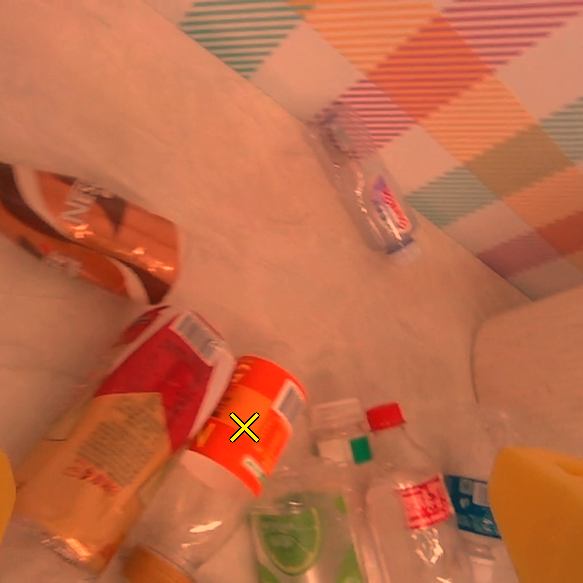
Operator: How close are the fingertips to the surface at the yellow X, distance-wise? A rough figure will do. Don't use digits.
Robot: twenty centimetres
